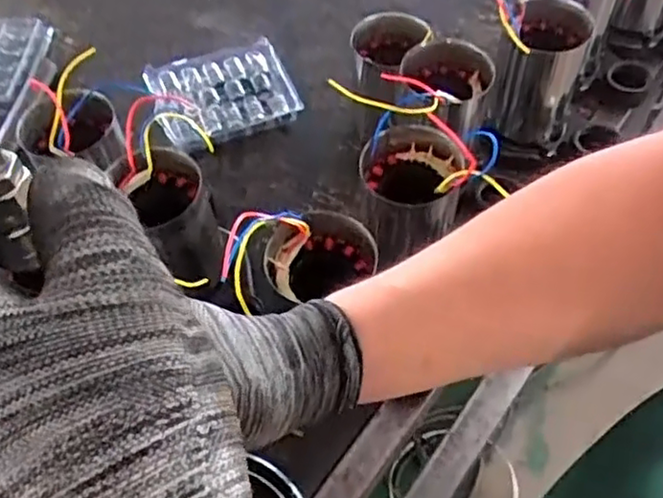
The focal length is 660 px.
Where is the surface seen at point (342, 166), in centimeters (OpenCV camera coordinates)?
(1.3, -10.1, 80.9)

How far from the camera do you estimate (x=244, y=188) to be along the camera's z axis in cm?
79.1

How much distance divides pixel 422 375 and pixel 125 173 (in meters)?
0.380

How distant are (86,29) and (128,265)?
2.992 feet

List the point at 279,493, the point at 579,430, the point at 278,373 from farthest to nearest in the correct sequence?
1. the point at 579,430
2. the point at 279,493
3. the point at 278,373

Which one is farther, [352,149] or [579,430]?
[579,430]

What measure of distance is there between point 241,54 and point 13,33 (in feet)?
1.130

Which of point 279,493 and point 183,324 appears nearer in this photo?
point 183,324

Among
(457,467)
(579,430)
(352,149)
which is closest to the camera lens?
(457,467)

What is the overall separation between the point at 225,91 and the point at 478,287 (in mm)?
618

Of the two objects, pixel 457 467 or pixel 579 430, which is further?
pixel 579 430

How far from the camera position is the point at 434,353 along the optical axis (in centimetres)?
33.5

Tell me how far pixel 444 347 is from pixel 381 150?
0.334m

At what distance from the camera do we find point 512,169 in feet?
2.500

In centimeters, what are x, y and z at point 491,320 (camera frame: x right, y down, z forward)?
(8.0, 3.6, 33.1)

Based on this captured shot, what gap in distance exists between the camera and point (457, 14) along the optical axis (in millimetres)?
963

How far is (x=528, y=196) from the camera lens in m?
0.343

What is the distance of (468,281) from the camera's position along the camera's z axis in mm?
331

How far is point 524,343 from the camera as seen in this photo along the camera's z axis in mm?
341

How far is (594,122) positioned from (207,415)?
2.438 ft

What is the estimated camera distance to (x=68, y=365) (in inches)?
5.47

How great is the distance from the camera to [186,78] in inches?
34.10

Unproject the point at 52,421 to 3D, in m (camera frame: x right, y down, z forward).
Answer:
(-0.057, 0.035, 0.135)
